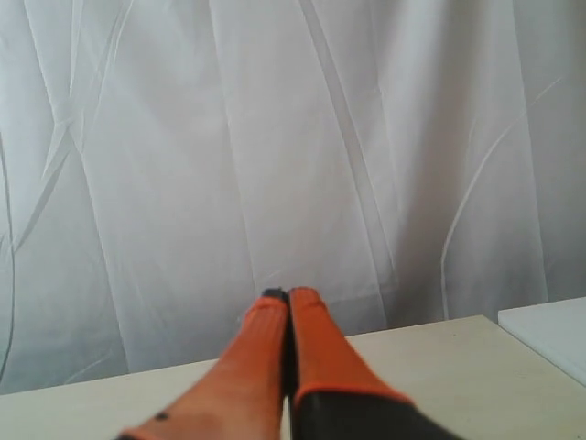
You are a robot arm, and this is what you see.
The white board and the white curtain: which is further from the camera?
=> white curtain
